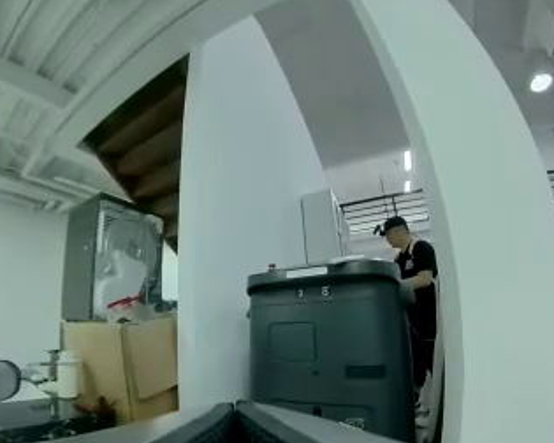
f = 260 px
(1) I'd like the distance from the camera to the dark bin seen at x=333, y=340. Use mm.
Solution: 731
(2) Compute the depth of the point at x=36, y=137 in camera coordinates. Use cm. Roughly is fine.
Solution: 175
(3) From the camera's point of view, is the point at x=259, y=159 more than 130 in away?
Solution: No
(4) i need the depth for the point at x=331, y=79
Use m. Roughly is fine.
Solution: 4.58
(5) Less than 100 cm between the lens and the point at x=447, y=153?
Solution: Yes
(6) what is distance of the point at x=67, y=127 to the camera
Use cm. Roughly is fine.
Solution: 161
